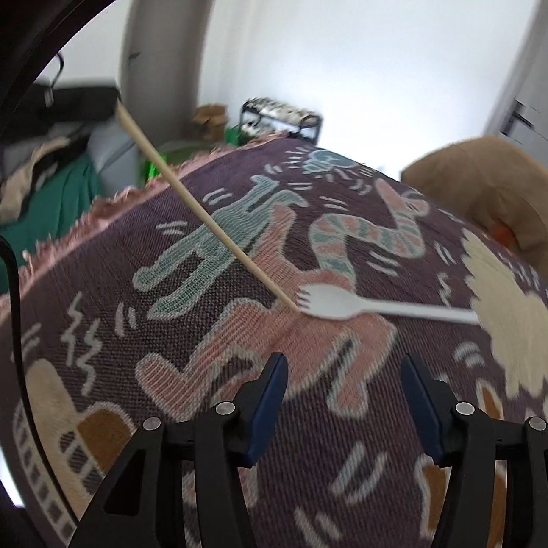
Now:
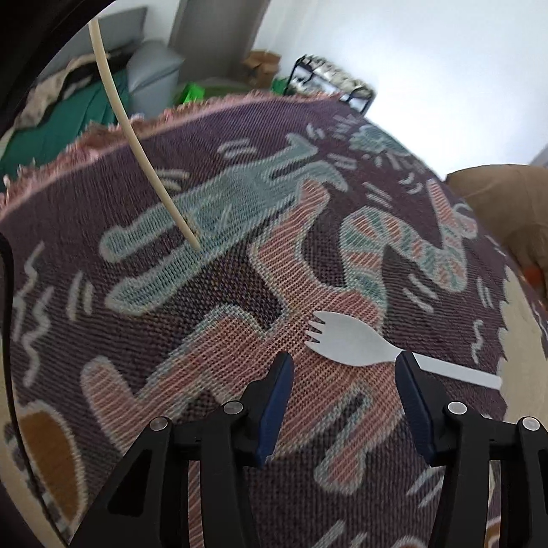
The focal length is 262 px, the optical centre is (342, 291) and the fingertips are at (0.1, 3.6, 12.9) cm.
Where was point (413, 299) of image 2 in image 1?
[377, 267]
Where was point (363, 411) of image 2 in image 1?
[355, 350]
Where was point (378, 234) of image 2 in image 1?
[339, 230]
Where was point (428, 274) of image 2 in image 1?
[387, 248]
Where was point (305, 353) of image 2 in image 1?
[300, 316]
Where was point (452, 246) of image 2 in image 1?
[406, 224]
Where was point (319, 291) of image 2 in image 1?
[301, 276]
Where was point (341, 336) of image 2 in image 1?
[323, 301]
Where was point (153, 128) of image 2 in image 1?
[145, 195]
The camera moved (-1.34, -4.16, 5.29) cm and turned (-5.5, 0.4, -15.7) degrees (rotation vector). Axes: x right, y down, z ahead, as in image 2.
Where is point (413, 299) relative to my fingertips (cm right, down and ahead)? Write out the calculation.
Same point in image 1: (377, 267)
Lens distortion: small
With the camera's turn undone = (377, 267) rotated by (5.5, -0.4, 15.7) degrees = (384, 252)
Parallax in y = 252 − 299 = -47 px
Pixels from centre = 252 − 291 = -39 px
Depth = (focal length × move down − pixels from centre × move ahead) ÷ parallax = (262 × (-4.16) − (-39) × 5.29) ÷ (-47) = (-1089.92 − (-206.31)) ÷ (-47) = -883.61 ÷ (-47) = 18.8 cm
Right of the camera = (x − centre x) × depth ÷ focal length = (413 − 342) × 18.8 ÷ 262 = 5.1 cm
Down from the camera = (y − centre y) × depth ÷ focal length = (299 − 291) × 18.8 ÷ 262 = 0.6 cm
From the fingertips = (right, down, depth) − fingertips = (5.1, 0.6, 18.8) − (0.1, 3.6, 12.9) = (5.0, -3.0, 5.9) cm
Would the fingertips close on that exact spot? no
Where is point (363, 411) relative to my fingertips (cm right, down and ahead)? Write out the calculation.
Same point in image 1: (355, 350)
Lens distortion: too large to triangulate
Depth ≈ 13.4 cm
Right of the camera ≈ 1.1 cm
Down from the camera ≈ 6.6 cm
From the fingertips = (right, down, depth) − fingertips = (1.1, 6.6, 13.4) − (0.1, 3.6, 12.9) = (1.0, 3.0, 0.5) cm
Would the fingertips close on that exact spot? no
